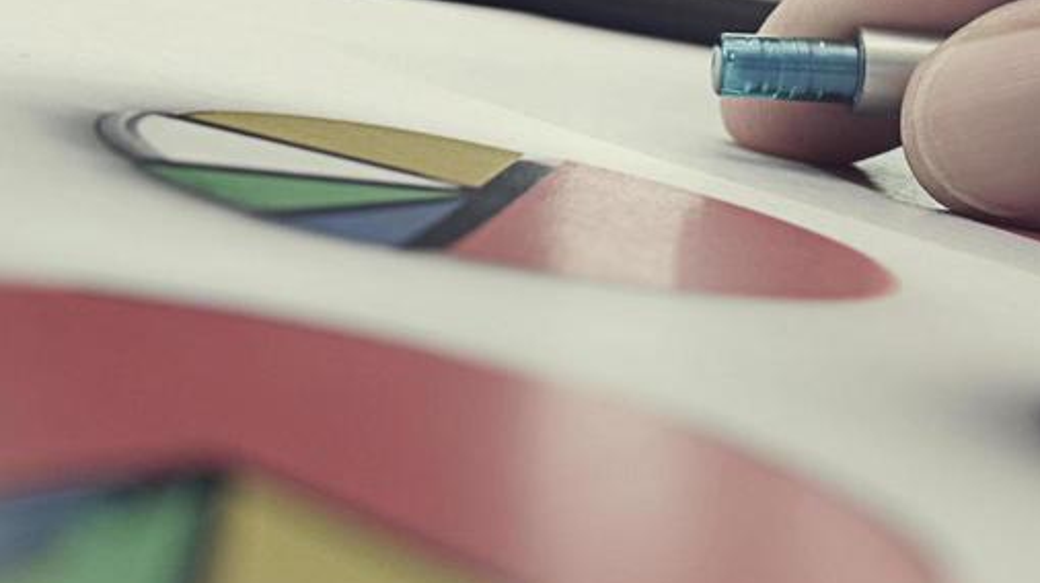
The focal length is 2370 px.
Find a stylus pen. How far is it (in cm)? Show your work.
Location: (821, 66)
Opposite edges: (708, 68), (934, 50)
Size in pixels = √((934 − 708)² + (68 − 50)²) = 227 px
Physical size ≈ 2.1 cm
Depth = focal length × physical size ÷ size in pixels = 2370 × 2.1 ÷ 227 = 21.9 cm
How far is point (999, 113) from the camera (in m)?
0.21
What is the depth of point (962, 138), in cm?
20.8
